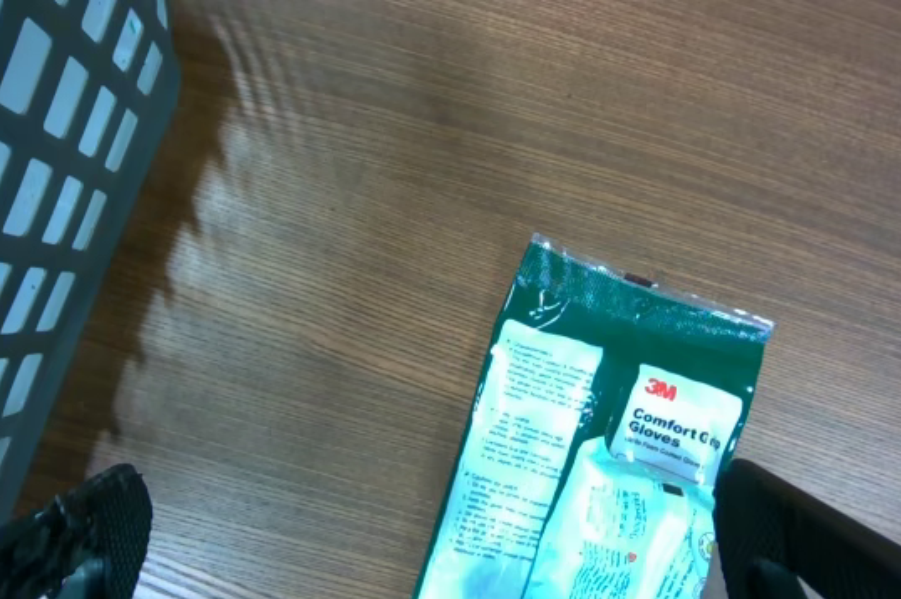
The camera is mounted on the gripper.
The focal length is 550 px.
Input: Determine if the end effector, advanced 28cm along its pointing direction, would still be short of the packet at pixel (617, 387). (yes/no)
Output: no
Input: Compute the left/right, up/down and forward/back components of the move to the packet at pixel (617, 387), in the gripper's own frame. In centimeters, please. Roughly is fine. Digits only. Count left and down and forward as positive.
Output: [-9, 8, 15]
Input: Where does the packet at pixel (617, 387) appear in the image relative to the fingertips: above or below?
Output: above
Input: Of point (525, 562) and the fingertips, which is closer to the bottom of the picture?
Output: point (525, 562)
